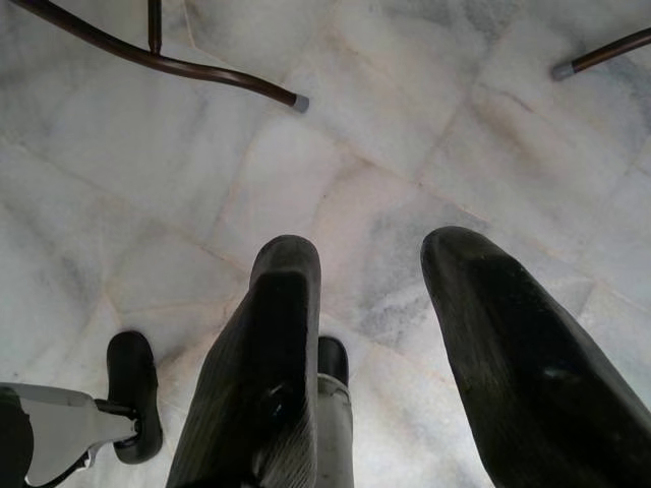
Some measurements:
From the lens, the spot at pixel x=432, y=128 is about 677 millimeters away.
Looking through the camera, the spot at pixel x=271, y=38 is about 713 millimeters away.
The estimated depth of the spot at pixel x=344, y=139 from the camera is 681 millimeters.
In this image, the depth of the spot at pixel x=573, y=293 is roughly 639 millimeters.
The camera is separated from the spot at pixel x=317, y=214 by 667 millimeters.
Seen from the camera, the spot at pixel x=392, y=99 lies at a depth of 687 millimeters.
